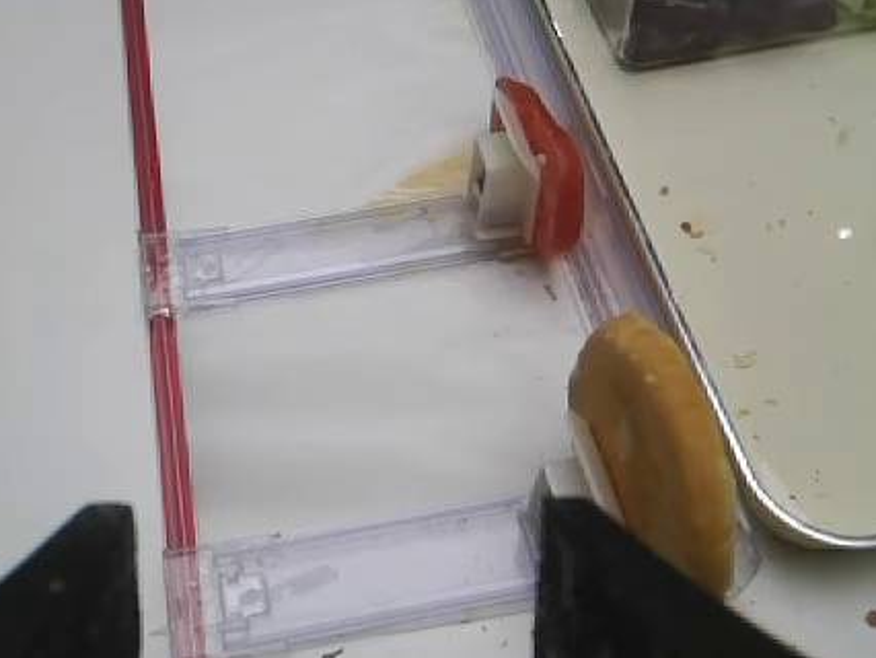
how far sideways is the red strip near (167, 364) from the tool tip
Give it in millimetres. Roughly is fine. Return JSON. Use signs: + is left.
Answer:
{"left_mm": 61}
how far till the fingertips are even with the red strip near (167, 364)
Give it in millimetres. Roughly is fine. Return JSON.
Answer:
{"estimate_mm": 251}
